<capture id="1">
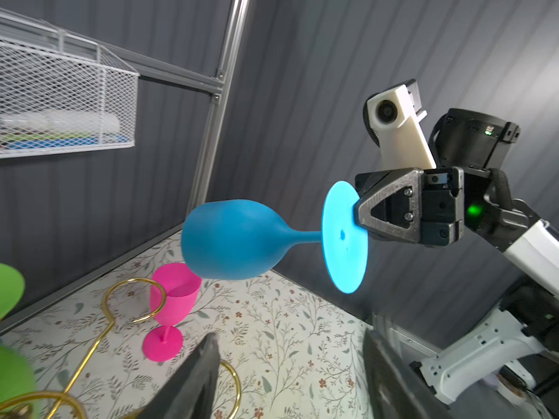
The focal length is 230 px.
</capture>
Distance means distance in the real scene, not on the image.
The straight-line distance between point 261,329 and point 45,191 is 51 centimetres.
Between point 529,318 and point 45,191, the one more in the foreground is point 529,318.
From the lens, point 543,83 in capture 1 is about 49 centimetres away.
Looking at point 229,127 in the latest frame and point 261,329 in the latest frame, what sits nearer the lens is point 261,329 in the latest frame.
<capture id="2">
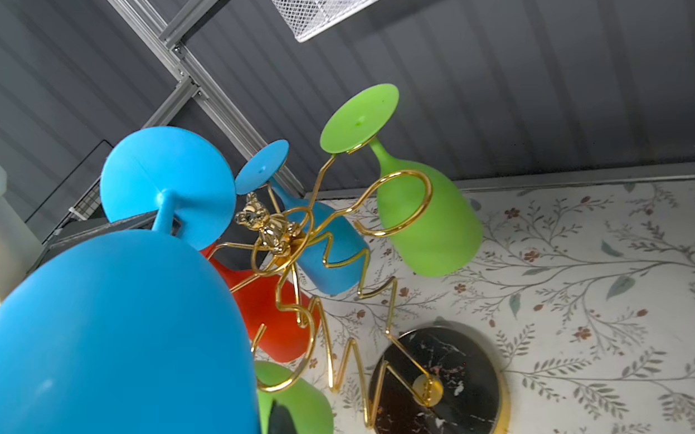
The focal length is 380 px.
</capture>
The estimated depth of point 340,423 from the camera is 52 centimetres.
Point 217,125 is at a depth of 84 centimetres.
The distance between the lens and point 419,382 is 47 centimetres.
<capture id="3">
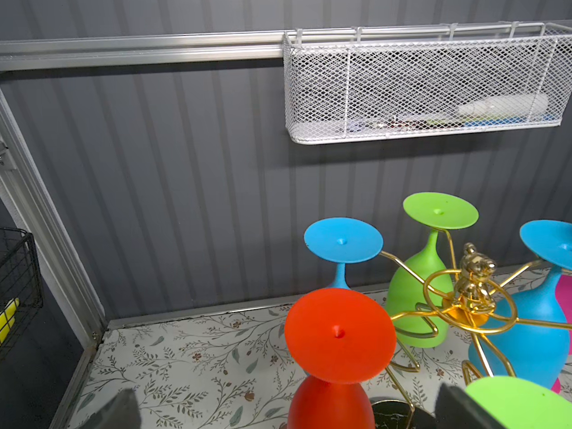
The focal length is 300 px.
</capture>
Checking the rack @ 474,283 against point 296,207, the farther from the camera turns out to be point 296,207.
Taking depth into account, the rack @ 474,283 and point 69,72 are 56 centimetres apart.
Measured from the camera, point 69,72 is 45 centimetres away.
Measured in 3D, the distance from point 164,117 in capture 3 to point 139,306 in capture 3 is 39 centimetres.
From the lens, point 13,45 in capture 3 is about 41 centimetres away.
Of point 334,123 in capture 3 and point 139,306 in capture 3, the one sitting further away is point 139,306 in capture 3.
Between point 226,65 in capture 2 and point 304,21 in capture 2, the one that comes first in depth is point 304,21 in capture 2.
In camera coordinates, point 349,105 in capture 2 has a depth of 36 centimetres.
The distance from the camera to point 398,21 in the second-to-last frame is 53 centimetres.
